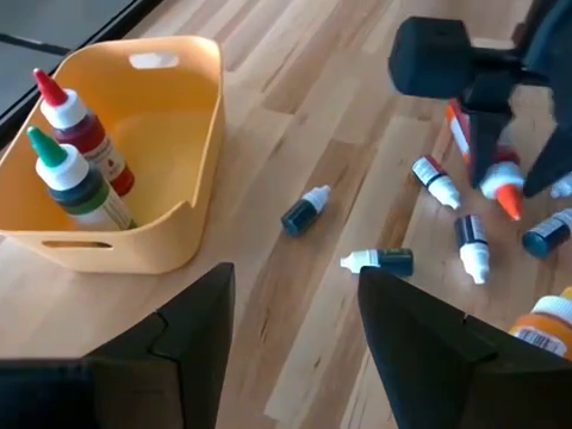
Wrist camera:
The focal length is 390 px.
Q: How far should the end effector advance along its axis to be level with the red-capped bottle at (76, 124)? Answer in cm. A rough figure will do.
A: Approx. 19 cm.
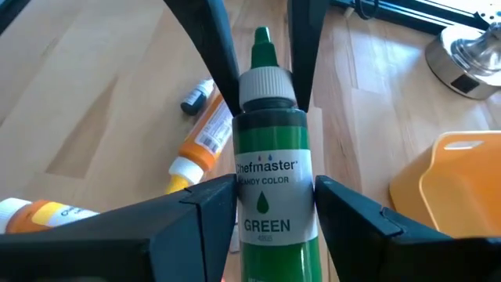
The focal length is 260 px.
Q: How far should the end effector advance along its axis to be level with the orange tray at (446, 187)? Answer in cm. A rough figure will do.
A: Approx. 17 cm.
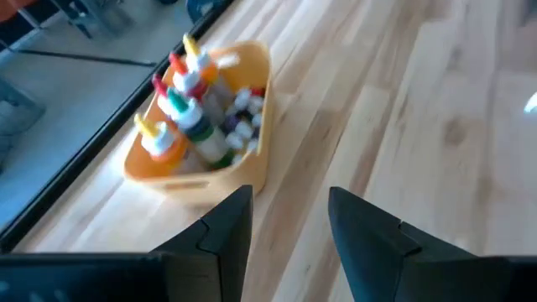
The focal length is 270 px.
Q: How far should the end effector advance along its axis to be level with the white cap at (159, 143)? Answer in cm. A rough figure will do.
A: Approx. 15 cm.
